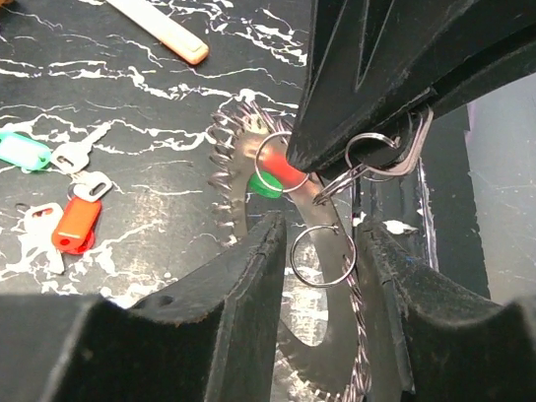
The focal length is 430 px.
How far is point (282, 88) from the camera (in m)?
0.416
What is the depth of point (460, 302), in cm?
7.3
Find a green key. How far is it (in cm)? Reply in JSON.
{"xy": [261, 188], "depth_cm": 36.6}
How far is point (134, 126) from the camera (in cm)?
36.0
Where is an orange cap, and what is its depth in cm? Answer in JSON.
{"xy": [157, 22], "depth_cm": 39.7}
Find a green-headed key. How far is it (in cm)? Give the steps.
Location: (17, 148)
Edges: (13, 164), (26, 136)
Span in the image = √((26 − 13)² + (164 − 136)²) = 31 px
True span ≈ 2.4 cm
Depth = focal length × true span / span in the image = 430 × 2.4 / 31 = 33.3 cm
